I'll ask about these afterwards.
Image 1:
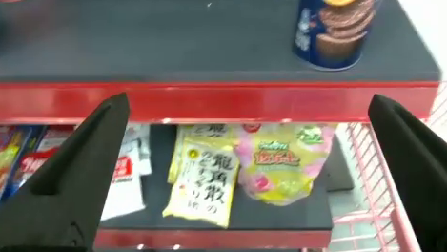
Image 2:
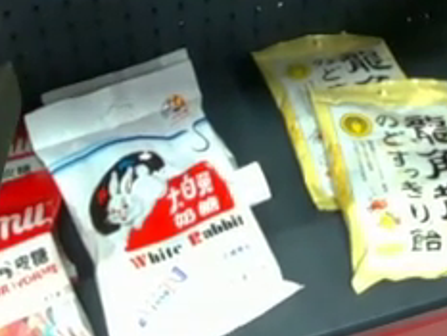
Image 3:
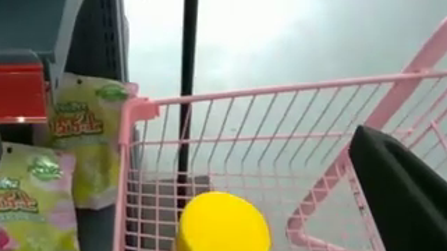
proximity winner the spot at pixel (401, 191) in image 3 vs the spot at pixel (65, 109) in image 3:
The spot at pixel (401, 191) in image 3
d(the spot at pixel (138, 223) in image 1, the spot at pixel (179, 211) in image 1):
87 millimeters
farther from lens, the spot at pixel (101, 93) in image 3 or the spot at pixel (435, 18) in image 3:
The spot at pixel (435, 18) in image 3
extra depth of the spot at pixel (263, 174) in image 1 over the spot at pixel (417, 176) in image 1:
503 millimeters
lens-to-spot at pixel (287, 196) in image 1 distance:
628 millimeters
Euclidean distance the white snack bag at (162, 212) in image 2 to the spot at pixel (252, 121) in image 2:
143 millimeters
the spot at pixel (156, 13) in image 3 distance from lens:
2037 millimeters
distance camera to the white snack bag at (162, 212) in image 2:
462 millimeters
